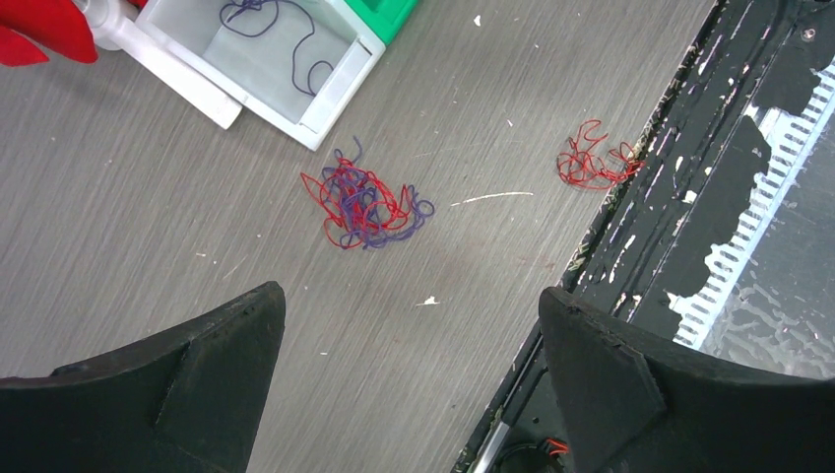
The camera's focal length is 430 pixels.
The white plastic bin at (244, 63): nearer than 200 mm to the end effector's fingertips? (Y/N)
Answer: N
